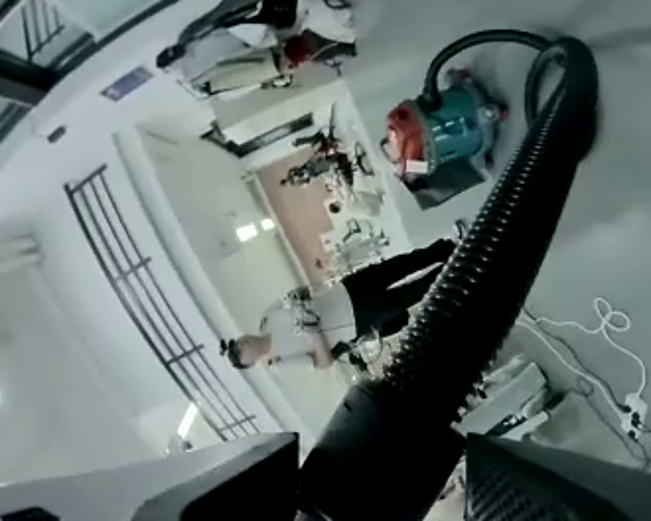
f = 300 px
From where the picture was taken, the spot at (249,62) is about 2.36 m away.
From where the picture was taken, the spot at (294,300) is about 1.77 m away.
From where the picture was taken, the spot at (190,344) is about 3.90 m away.
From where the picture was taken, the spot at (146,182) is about 3.32 m away.
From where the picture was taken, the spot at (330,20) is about 2.15 m away.
